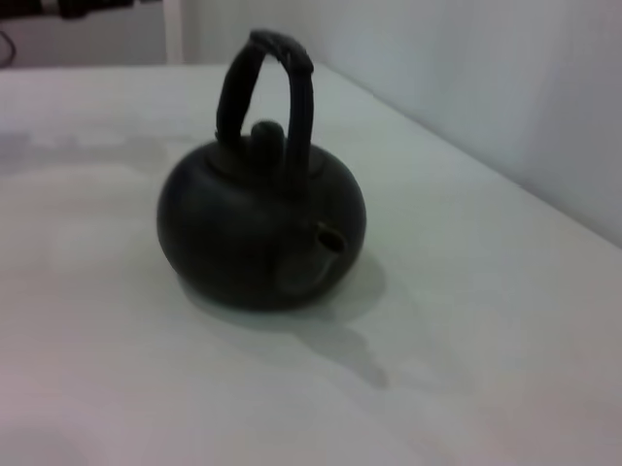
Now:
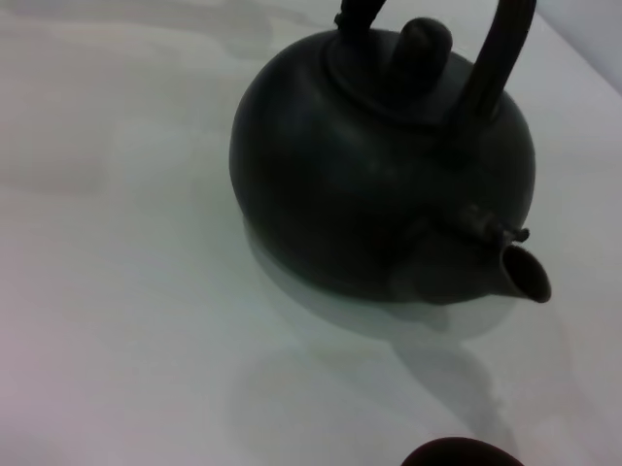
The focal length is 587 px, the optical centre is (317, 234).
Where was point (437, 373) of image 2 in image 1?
[328, 344]
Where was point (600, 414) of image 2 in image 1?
[446, 348]
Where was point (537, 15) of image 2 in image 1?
[392, 105]
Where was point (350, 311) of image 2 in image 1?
[262, 319]
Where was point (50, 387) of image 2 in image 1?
[53, 400]
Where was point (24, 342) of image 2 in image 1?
[31, 377]
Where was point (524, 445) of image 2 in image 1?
[391, 374]
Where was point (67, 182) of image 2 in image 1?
[43, 279]
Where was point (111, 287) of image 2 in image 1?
[86, 336]
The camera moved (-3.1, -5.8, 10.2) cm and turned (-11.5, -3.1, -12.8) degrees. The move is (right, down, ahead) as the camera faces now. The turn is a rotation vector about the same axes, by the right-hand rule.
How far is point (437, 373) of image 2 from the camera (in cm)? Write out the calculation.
Same point in image 1: (328, 344)
Lens distortion: small
With the camera's turn undone = (328, 344) rotated by (11.5, 3.1, 12.8) degrees = (348, 229)
Disparity in y = 229 - 373 = -144 px
Pixels from centre = 229 - 234 = -5 px
Depth = (focal length * move down - pixels from centre * move ahead) / disparity = (587 * (-5.8) - (-5) * 10.2) / (-144) = (-3404.6 - (-51)) / (-144) = -3353.6 / (-144) = 23.3 cm
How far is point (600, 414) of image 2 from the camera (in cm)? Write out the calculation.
Same point in image 1: (446, 348)
Lens distortion: small
With the camera's turn undone = (446, 348) rotated by (11.5, 3.1, 12.8) degrees = (461, 259)
Disparity in y = 259 - 414 = -155 px
Pixels from centre = 259 - 234 = 25 px
Depth = (focal length * move down - pixels from centre * move ahead) / disparity = (587 * (-5.8) - 25 * 10.2) / (-155) = (-3404.6 - 255) / (-155) = -3659.6 / (-155) = 23.6 cm
